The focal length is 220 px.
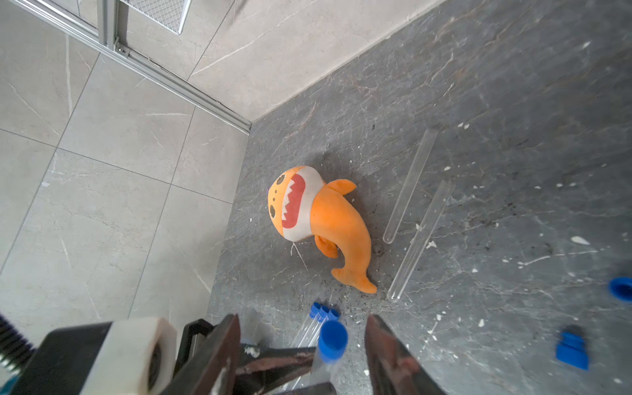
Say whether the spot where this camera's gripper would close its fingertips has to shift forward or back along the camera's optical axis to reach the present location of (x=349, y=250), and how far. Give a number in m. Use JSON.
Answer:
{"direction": "forward", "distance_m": 0.207}

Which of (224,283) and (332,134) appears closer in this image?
(332,134)

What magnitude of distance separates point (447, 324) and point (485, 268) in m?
0.066

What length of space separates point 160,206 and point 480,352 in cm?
74.3

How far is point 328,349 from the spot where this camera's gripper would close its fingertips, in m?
0.036

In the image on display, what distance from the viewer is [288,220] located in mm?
353

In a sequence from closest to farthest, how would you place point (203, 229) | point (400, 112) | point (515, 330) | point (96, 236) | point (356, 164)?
point (515, 330), point (400, 112), point (356, 164), point (96, 236), point (203, 229)

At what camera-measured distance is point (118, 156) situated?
595mm

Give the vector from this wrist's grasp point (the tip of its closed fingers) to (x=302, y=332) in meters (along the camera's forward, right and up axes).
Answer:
(0.272, -0.004, -0.158)

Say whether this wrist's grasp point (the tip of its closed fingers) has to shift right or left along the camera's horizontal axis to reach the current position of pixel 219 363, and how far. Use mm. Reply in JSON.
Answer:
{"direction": "left", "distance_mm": 26}

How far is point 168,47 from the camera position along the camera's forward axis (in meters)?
0.573

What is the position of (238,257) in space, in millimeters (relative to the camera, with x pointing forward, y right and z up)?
(598, -179, -151)

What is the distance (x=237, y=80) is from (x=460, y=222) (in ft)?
2.081

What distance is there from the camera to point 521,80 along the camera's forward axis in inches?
9.43

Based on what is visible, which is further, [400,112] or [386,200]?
[400,112]

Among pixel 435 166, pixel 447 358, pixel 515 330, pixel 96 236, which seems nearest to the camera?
pixel 515 330

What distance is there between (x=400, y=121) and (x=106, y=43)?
0.741 m

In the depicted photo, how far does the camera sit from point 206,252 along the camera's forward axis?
2.369ft

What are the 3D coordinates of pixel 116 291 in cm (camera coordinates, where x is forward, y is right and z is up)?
(57.2, -48.7, -22.5)

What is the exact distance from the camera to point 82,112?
555 millimetres

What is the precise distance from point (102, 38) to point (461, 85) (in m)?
0.788

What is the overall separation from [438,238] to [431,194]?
0.052 meters

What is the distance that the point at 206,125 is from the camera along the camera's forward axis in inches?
29.47

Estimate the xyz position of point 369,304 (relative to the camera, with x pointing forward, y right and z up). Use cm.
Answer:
(29.8, 8.8, -13.4)

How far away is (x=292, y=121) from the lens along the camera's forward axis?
579 millimetres

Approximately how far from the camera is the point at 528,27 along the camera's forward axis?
248 mm
